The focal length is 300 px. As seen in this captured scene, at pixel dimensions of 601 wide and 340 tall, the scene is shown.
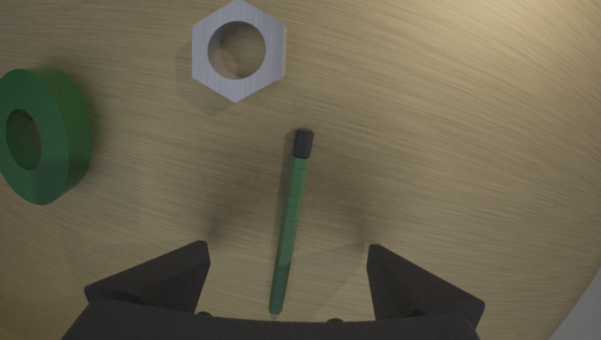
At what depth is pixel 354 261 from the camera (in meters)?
0.146

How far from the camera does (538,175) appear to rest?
0.421ft

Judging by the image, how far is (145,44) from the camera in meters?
0.111

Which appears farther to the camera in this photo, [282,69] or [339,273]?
[339,273]

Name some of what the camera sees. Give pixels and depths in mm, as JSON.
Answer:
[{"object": "nut", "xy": [212, 42], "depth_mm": 100}, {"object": "pencil", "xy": [290, 217], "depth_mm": 129}]

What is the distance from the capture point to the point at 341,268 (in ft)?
0.483

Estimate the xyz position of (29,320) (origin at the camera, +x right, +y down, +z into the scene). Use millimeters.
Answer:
(-266, 148, 188)

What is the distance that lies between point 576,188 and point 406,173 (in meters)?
0.121

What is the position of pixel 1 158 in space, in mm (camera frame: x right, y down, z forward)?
(-164, -6, 109)

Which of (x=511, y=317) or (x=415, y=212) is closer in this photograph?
(x=415, y=212)

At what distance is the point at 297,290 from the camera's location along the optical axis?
153 mm

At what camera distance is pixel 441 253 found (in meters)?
0.145

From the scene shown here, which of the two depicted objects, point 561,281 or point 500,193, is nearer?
point 500,193

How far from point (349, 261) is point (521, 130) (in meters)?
0.108

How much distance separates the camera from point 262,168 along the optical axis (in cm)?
12.9

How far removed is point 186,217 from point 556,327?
0.310 m

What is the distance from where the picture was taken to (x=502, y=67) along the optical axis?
111 mm

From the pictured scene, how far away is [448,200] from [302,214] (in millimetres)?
70
